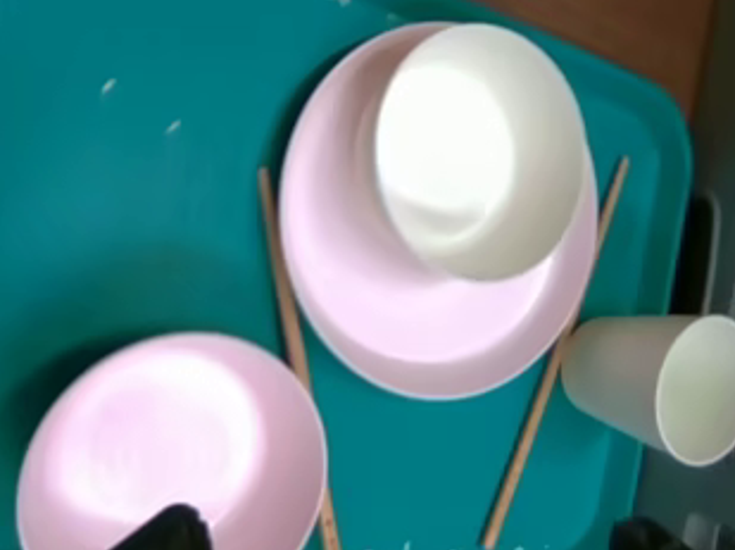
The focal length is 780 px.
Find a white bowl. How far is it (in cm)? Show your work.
Pixel: (481, 148)
Opposite edges: (450, 271), (510, 31)
Span in pixels = √((510 - 450)² + (271 - 31)²) = 247 px
True span ≈ 11.9 cm
Distance = focal length × true span / span in pixels = 780 × 11.9 / 247 = 37.6 cm
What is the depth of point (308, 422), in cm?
33.1
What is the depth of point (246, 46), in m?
0.351
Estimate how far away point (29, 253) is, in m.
0.312
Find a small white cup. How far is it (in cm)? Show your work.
Pixel: (660, 372)
Opposite edges: (660, 317), (660, 448)
Span in pixels = 448 - 317 = 131 px
True span ≈ 6.6 cm
Distance = focal length × true span / span in pixels = 780 × 6.6 / 131 = 39.3 cm
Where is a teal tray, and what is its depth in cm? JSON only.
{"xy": [132, 17], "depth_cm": 32.6}
